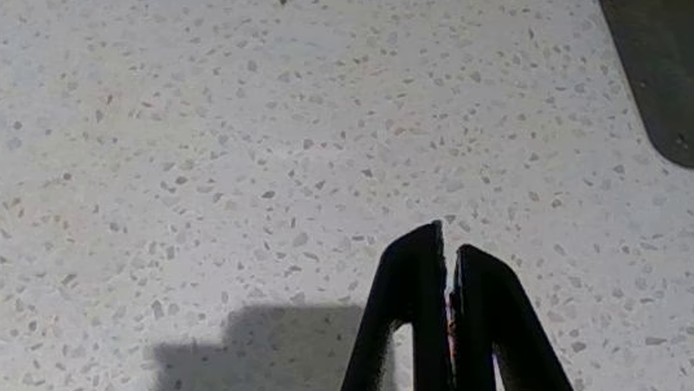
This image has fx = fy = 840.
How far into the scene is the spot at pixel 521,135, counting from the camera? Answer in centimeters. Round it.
29
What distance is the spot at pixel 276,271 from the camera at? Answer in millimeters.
263
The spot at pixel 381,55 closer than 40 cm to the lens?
yes
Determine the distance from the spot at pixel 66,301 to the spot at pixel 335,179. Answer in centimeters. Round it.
9
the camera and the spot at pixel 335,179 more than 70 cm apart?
no
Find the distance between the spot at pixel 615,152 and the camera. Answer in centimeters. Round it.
29
